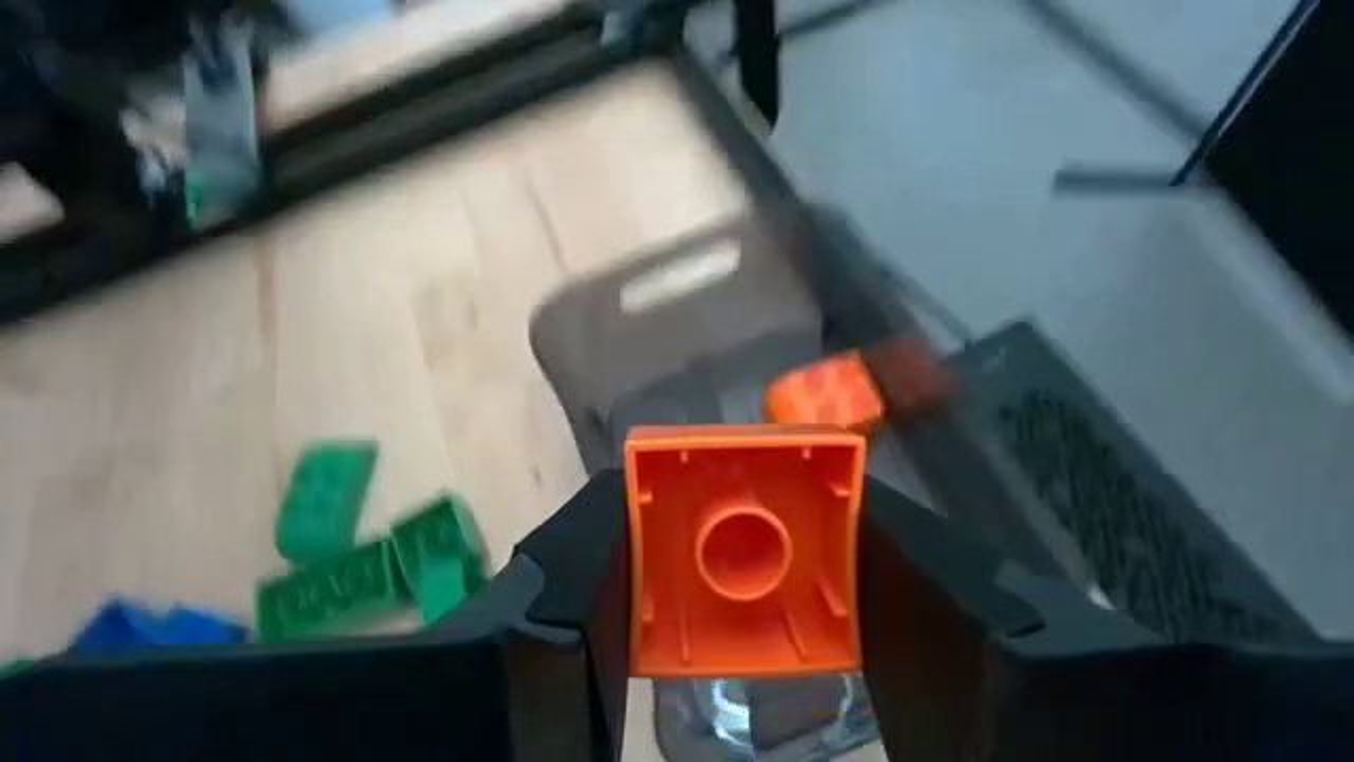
To nest the green block located at (331, 475) onto the orange block located at (741, 490), which horizontal direction must the green block located at (331, 475) move as the camera sees it: left or right?
right
In the camera's image, would moving the green block located at (331, 475) straight to the left head it toward the orange block located at (741, 490)?
no
